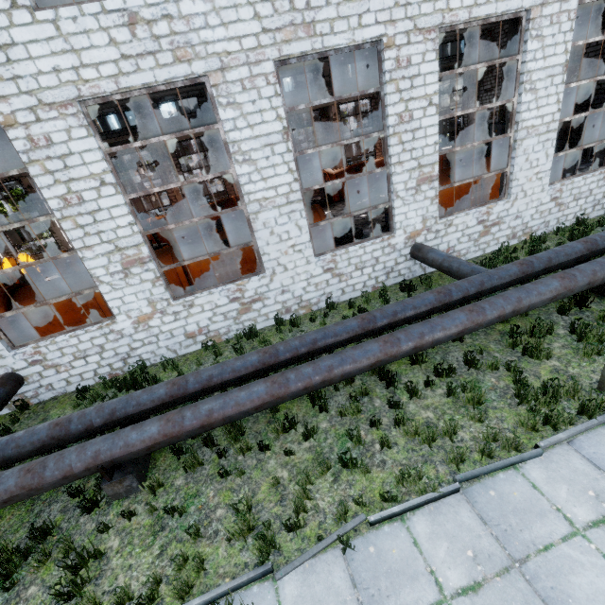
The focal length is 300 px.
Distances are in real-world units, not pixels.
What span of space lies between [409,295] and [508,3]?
8.20m

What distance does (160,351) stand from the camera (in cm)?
951

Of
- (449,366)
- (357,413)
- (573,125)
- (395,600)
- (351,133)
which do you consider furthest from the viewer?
(351,133)

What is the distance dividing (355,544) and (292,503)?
45.8 inches

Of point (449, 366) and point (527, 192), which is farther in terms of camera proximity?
point (527, 192)

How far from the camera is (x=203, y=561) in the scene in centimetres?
455

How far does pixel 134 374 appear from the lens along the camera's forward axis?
9078mm

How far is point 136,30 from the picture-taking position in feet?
21.0

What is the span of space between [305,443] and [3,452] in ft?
19.3

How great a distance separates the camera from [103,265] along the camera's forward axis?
8070 mm

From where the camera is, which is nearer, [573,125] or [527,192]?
[527,192]

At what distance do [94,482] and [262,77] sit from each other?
9.81 metres

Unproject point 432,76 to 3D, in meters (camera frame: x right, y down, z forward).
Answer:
(3.58, -6.23, 8.33)

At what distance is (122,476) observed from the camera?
5.59 metres

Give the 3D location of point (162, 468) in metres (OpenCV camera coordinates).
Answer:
(-2.87, 3.39, 6.18)

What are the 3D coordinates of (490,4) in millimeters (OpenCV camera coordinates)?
(4950, -7868, 7980)

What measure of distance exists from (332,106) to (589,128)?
1726 cm

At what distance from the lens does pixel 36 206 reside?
865 inches

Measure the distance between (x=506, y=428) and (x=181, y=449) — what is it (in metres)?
6.33

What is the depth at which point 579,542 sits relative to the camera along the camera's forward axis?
3.88m

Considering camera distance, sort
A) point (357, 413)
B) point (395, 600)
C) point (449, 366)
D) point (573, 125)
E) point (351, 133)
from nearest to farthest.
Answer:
point (395, 600) → point (357, 413) → point (449, 366) → point (573, 125) → point (351, 133)

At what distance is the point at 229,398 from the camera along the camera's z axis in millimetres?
5691
